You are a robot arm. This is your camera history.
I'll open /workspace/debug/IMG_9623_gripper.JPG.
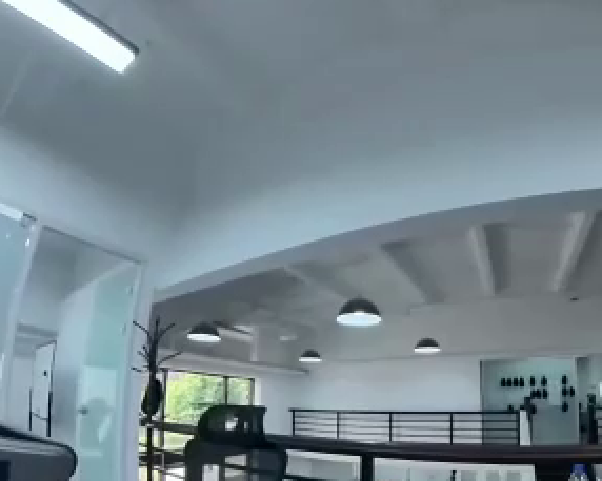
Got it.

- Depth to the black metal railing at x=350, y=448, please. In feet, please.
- About 4.4 ft.
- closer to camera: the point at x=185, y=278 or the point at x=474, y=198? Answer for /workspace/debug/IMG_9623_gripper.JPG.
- The point at x=474, y=198.
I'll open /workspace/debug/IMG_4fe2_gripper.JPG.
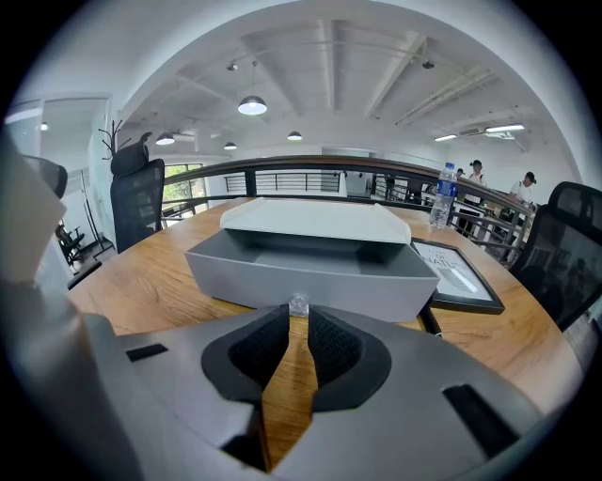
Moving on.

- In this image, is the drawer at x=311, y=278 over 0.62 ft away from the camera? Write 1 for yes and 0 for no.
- 0
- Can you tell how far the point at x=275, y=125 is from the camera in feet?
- About 15.9 ft.
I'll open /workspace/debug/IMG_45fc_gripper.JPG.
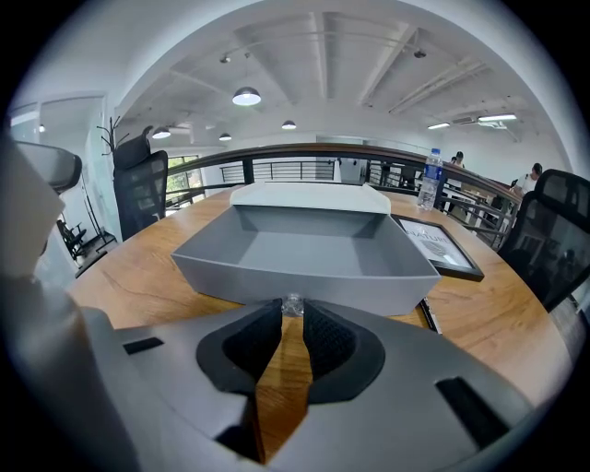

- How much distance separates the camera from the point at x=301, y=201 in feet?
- About 0.7 ft.
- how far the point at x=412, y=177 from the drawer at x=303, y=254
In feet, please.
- About 13.8 ft.
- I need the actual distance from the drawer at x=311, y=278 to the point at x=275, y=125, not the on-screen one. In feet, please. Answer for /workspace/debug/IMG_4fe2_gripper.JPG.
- About 22.1 ft.
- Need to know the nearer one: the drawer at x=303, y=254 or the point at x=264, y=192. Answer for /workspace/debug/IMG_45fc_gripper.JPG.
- The drawer at x=303, y=254.
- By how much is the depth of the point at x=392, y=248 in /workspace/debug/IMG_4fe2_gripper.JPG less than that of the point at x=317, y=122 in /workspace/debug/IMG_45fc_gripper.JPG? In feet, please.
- 14.7 ft.
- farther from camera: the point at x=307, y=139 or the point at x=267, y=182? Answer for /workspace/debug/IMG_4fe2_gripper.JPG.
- The point at x=267, y=182.
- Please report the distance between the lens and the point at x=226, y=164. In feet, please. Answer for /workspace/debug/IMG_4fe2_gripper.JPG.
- About 2.7 ft.
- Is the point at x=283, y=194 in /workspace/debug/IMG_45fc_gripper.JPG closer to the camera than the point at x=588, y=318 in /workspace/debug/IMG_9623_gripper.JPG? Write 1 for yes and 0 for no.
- 1
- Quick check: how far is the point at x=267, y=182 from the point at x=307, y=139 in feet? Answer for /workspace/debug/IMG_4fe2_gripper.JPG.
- About 8.7 ft.
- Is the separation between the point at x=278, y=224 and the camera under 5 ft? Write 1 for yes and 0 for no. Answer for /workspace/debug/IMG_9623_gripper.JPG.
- 0
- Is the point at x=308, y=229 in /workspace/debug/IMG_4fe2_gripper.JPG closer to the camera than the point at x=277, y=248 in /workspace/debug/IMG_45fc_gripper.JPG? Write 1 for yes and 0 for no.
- 1
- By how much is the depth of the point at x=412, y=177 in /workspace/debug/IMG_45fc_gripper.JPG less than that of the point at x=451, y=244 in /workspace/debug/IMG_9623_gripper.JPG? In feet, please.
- 6.5 ft.
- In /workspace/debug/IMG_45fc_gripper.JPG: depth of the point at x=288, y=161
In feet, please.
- About 19.1 ft.
